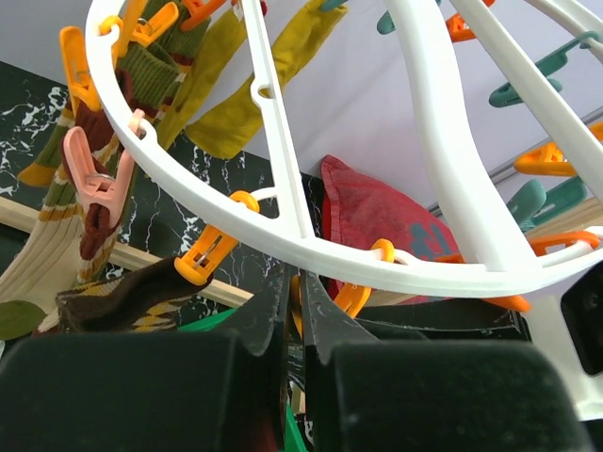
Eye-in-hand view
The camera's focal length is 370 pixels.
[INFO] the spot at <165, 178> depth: 5.2 in
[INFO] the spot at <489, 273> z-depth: 5.4 in
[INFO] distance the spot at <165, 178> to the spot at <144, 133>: 1.0 in
